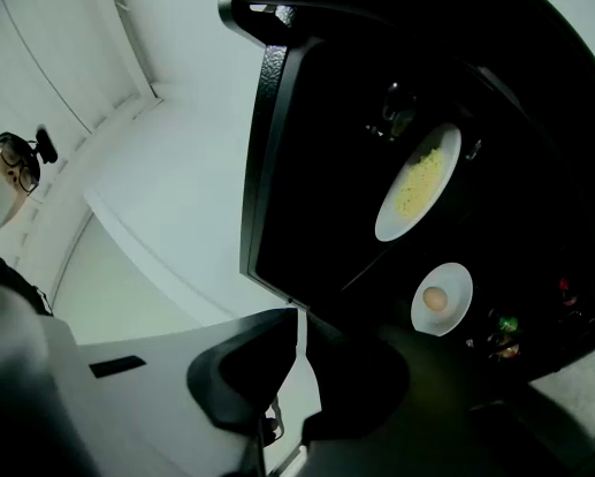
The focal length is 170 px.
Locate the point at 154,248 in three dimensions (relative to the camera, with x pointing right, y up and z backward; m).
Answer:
(-0.678, -0.058, -0.702)

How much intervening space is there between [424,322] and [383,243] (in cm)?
23.3

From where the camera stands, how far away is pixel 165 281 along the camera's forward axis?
0.673 metres

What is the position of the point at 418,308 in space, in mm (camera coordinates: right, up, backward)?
(256, -154, -316)

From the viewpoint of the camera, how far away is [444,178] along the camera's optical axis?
100 mm

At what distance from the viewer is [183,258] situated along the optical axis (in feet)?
2.302

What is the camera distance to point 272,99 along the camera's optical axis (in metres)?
0.110

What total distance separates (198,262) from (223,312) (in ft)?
0.789

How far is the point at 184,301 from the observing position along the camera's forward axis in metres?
0.659

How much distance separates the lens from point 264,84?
0.104 metres

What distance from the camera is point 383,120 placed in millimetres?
122

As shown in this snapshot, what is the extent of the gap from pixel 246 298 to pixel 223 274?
139 mm

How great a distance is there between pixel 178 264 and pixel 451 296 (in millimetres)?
920

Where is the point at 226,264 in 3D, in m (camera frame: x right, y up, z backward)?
(-0.302, -0.112, -0.710)

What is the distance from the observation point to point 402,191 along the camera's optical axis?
7.25 inches

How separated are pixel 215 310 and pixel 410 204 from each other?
29.69 inches

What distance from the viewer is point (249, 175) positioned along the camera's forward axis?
16.8 cm

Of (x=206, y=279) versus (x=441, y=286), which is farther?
(x=206, y=279)

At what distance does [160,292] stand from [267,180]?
85.2 cm
